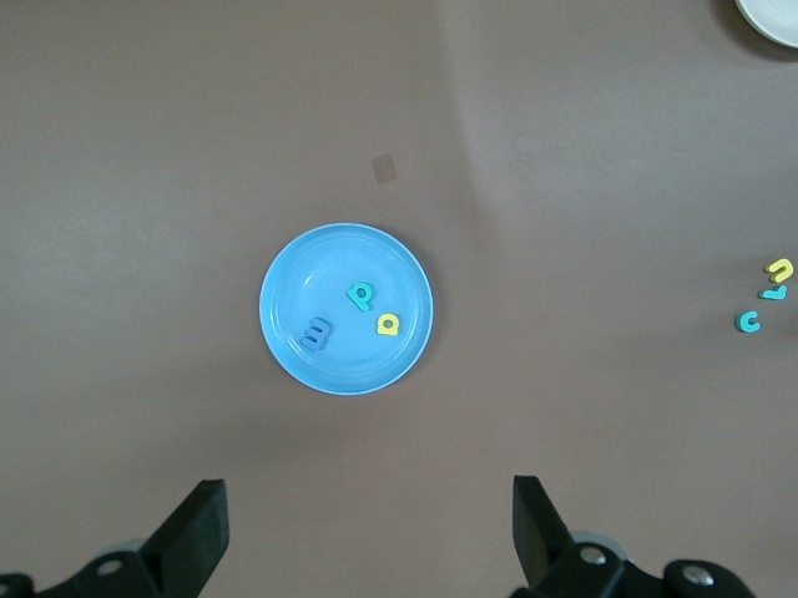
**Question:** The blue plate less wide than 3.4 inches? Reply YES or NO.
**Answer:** NO.

